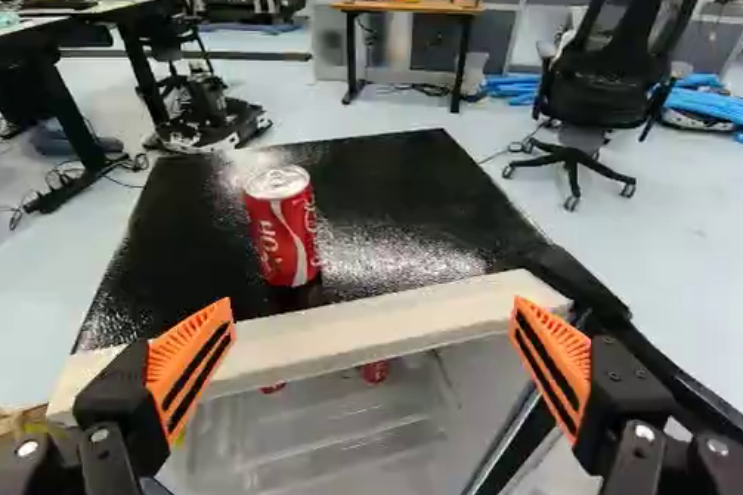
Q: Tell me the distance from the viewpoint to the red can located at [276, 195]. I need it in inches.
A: About 10.9 in.
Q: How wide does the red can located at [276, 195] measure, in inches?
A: Somewhere near 2.1 in.
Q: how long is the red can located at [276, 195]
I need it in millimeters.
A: Looks like 111 mm.
